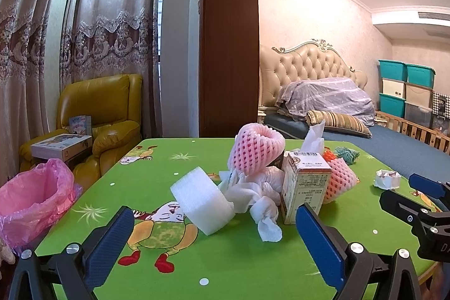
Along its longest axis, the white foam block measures 0.09 metres.
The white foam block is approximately 0.05 metres in width.
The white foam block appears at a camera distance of 0.23 metres.
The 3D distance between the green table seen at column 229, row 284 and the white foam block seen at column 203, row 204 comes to 0.10 metres.
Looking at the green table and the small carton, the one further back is the small carton.
